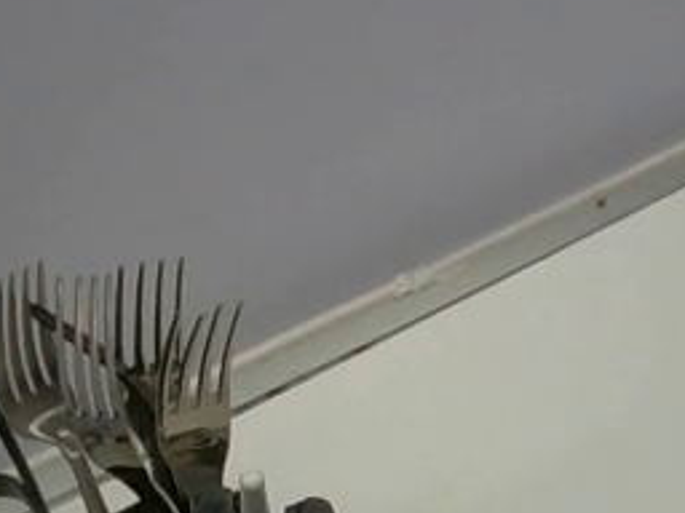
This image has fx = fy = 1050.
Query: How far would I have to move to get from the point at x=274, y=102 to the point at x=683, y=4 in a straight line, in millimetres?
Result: Around 273 mm.
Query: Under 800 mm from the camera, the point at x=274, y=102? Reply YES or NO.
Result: YES.
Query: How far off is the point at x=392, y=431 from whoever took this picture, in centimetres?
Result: Around 56.2 cm.
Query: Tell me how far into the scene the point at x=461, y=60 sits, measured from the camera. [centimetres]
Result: Around 58.5 cm.
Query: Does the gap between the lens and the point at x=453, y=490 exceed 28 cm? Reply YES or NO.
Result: YES.
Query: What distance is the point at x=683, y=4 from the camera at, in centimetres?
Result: Around 65.0 cm.
